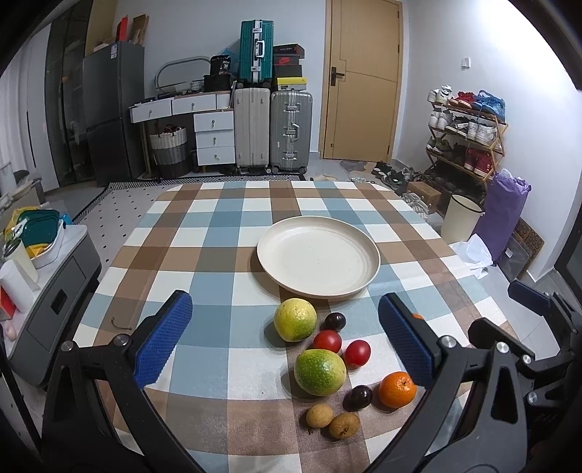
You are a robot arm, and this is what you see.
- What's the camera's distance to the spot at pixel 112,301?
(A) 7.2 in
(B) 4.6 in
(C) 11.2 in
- (C)
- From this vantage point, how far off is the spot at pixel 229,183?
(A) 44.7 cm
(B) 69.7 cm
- (B)
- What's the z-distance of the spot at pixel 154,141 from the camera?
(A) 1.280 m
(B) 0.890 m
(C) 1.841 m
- (C)
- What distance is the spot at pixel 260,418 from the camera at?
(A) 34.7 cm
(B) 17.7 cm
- (B)
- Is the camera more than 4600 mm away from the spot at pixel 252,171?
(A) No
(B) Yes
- (A)
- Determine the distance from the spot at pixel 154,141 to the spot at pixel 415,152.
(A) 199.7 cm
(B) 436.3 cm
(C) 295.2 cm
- (C)
